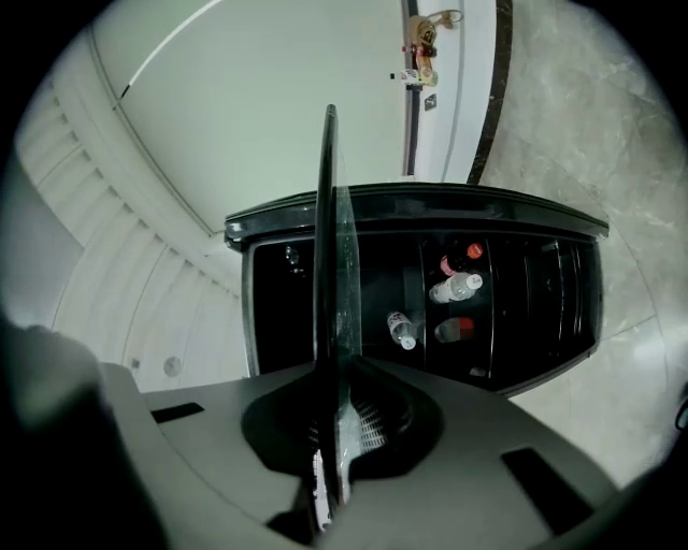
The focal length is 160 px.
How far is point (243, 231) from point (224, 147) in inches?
51.85

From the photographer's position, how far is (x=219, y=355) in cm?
201.0

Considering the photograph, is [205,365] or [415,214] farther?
[205,365]

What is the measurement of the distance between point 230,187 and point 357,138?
1.190 meters

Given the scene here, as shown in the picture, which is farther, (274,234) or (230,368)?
(230,368)

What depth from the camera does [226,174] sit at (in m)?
1.096

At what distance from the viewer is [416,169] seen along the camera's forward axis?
41.29 inches

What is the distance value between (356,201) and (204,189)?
1.845 meters

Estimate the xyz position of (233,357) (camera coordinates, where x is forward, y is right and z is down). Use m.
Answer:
(2.106, -1.758, 1.291)

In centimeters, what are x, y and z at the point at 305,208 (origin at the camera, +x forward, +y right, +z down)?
(25.3, -6.5, -10.9)

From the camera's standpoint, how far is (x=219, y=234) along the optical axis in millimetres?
1706

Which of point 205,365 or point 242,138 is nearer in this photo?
point 242,138

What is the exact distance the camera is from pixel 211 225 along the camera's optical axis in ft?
5.274

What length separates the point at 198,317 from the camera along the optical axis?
1.772 meters

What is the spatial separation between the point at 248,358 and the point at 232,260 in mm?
2026

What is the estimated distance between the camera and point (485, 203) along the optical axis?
208mm

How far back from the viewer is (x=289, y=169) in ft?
3.651
